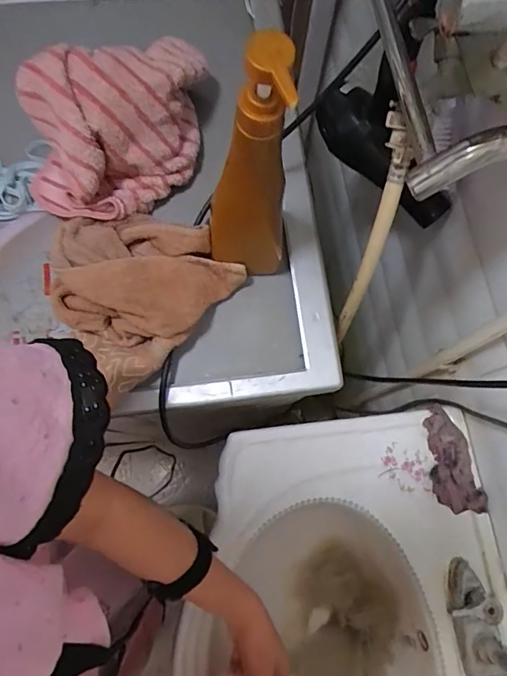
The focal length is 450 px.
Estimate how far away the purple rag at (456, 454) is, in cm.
62.9
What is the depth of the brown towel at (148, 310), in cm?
50.8
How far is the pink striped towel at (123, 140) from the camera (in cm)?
50.9
